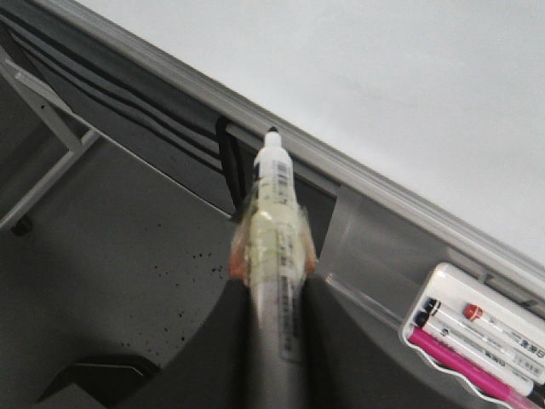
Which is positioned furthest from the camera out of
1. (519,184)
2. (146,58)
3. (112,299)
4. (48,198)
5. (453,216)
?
(48,198)

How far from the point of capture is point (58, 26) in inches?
18.62

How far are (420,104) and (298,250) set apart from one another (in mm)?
165

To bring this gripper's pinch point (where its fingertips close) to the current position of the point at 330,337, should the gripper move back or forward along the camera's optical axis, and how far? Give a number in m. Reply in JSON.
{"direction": "back", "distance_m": 0.035}

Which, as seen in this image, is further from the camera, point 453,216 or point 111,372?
point 111,372

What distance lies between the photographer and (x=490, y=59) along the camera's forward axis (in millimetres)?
219

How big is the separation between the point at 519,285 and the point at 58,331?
1097 mm

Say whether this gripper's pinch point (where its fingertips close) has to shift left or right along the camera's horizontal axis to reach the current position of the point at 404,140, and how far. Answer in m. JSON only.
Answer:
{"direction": "right", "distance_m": 0.079}

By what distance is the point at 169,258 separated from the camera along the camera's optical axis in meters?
1.124

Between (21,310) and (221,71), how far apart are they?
1064 mm

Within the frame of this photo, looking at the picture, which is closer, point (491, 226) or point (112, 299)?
point (491, 226)

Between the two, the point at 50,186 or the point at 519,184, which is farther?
the point at 50,186

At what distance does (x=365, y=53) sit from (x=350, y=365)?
0.702 feet

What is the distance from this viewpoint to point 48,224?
116.9 centimetres

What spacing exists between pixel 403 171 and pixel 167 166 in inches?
18.50

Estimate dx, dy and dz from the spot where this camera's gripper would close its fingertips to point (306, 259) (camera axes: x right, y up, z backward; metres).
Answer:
(0.008, 0.014, -0.002)

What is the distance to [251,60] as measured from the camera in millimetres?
289

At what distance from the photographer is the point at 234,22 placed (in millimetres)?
283

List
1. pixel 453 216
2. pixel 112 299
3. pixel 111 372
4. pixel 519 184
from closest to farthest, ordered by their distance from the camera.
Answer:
pixel 519 184
pixel 453 216
pixel 111 372
pixel 112 299

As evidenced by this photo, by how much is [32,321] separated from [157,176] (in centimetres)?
48.5

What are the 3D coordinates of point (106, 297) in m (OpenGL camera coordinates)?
(-0.441, -0.265, -1.088)

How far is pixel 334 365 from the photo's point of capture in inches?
2.90

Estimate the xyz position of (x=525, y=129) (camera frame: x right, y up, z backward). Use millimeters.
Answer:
(133, 35, -225)

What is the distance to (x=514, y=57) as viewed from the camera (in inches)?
8.40

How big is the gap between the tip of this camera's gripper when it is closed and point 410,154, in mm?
177

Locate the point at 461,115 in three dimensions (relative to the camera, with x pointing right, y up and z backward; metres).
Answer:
(0.105, 0.045, -0.237)

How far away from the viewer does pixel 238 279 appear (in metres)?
0.119
